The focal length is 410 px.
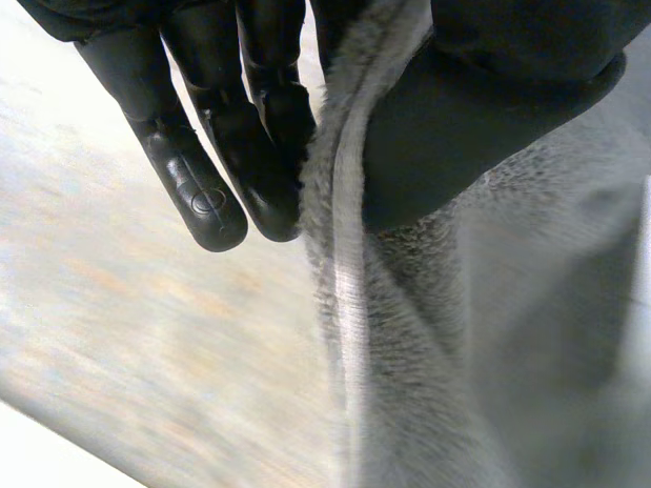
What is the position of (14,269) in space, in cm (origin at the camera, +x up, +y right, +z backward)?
(-3.9, -47.4, -62.7)

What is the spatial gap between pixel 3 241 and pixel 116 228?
0.176 metres

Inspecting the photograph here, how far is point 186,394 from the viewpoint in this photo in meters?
0.601

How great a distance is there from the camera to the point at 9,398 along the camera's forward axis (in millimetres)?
606

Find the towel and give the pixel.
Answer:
(443, 337)

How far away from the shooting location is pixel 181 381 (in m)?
0.603

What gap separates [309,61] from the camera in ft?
2.137

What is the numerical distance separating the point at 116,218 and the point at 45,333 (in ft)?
0.659

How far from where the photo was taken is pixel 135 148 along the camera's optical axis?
64.2 centimetres

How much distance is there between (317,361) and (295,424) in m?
0.095

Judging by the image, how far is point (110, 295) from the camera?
619mm

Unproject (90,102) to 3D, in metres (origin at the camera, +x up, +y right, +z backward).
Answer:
(0.224, -0.371, -0.652)

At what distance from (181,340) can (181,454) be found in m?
0.163

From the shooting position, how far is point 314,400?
59.3 centimetres

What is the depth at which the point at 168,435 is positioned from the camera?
59.5 centimetres
